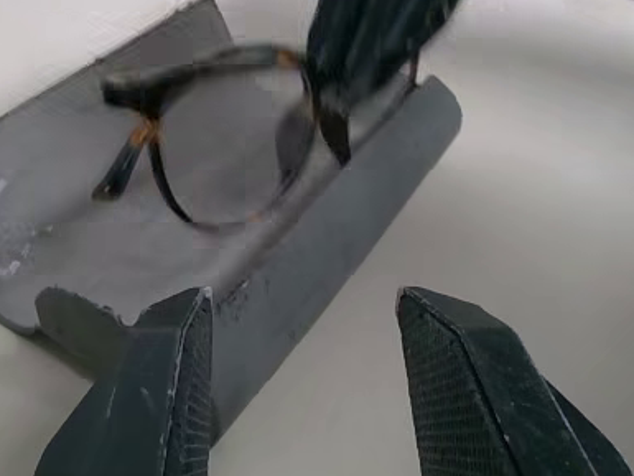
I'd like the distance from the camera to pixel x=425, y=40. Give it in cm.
16.9
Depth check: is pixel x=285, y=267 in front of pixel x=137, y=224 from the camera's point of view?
Yes.
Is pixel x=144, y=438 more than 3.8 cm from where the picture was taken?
Yes.
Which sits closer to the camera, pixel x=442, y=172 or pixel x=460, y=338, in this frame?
pixel x=460, y=338
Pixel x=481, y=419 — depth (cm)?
7.1
